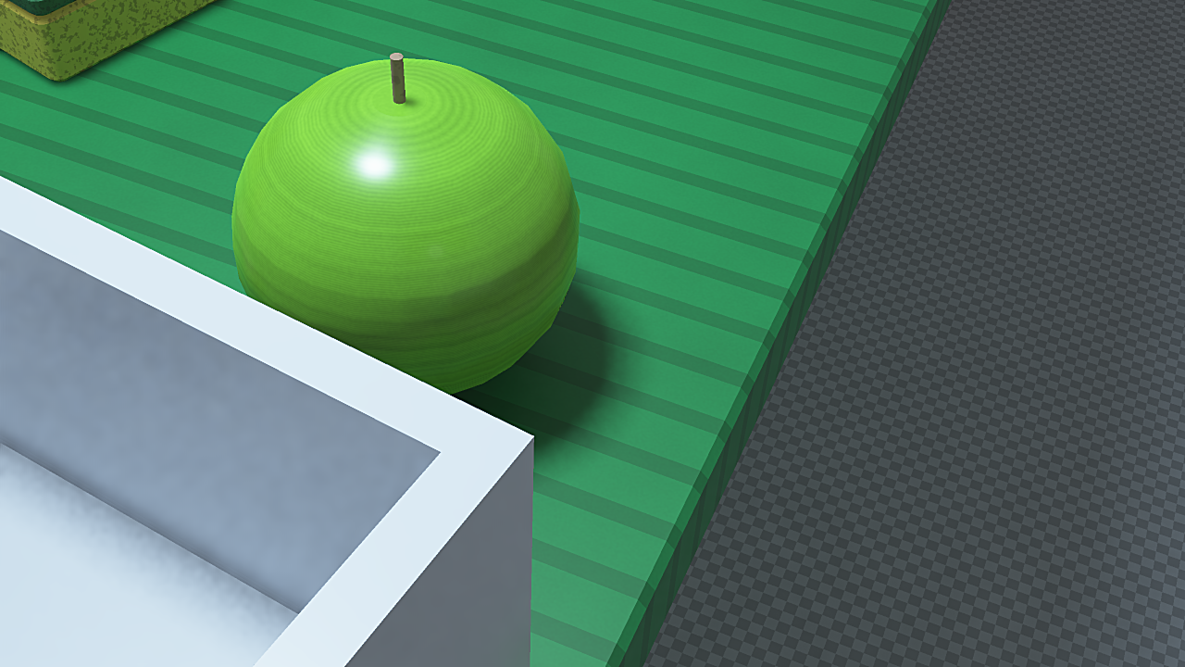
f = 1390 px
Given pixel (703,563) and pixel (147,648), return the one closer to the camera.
Pixel (147,648).
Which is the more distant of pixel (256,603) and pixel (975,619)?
Pixel (975,619).
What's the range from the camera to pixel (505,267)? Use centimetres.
About 26.8 cm.
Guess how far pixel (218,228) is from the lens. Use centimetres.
About 34.3 cm.
